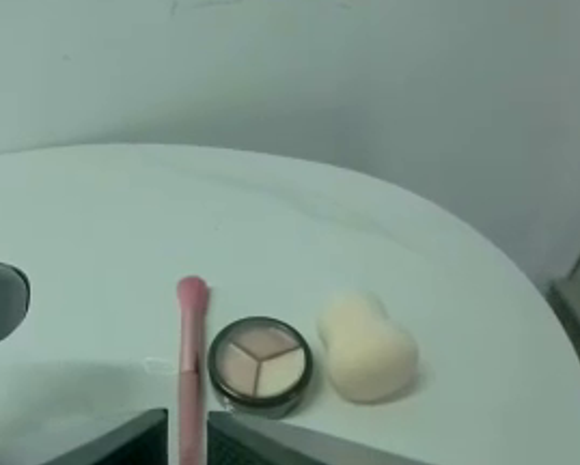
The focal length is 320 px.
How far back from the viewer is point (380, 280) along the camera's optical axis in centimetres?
22.1

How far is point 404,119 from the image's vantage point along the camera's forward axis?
47.3cm

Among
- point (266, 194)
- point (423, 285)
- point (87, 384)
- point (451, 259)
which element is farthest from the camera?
point (266, 194)

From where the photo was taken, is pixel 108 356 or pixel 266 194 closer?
pixel 108 356

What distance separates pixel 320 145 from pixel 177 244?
0.306m

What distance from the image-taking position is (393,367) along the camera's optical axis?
0.134 meters

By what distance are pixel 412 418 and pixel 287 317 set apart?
85mm

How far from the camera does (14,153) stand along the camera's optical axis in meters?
0.389

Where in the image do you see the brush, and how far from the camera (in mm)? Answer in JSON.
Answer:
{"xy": [190, 358], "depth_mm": 152}

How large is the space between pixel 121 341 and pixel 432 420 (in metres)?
0.168

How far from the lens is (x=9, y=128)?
370mm

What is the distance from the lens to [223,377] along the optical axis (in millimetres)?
135

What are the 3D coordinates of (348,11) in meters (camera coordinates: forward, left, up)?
(0.383, -0.085, 0.275)

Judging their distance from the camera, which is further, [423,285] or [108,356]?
[423,285]

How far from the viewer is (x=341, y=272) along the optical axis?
224mm

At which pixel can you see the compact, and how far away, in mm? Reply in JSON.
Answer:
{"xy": [264, 358], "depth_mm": 145}

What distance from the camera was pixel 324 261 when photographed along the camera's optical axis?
23.1 cm

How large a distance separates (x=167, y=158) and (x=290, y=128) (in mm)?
182

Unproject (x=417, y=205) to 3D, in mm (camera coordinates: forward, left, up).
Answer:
(307, -118, 25)
